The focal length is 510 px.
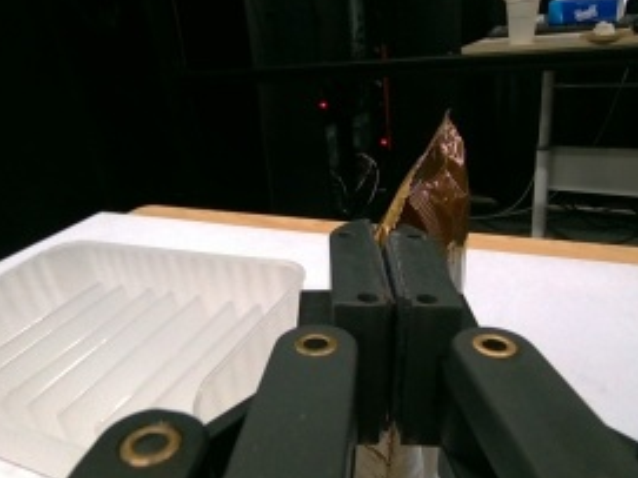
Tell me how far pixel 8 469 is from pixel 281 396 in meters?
0.351

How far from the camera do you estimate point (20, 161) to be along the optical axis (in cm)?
131.8

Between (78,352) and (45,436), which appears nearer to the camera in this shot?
(45,436)

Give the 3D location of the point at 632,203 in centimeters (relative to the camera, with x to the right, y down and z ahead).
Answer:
(114.7, -12.9, 183.9)

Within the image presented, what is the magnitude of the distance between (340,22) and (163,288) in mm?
1836

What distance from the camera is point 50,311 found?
15.65 inches

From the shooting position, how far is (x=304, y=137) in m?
1.671

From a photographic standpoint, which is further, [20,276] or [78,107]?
[78,107]

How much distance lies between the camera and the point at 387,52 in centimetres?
200.7

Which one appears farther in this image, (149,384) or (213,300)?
(213,300)

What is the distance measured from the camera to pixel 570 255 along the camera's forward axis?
18.39 inches

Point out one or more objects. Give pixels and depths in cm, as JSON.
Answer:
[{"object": "tissue box", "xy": [587, 5], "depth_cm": 121.6}]

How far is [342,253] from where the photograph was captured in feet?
0.318

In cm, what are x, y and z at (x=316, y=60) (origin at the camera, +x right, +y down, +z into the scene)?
(-0.7, -56.5, 162.0)

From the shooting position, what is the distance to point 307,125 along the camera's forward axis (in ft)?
5.457

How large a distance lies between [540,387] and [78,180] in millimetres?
1576

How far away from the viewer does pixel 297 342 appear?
0.240ft

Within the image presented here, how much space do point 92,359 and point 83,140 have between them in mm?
1269
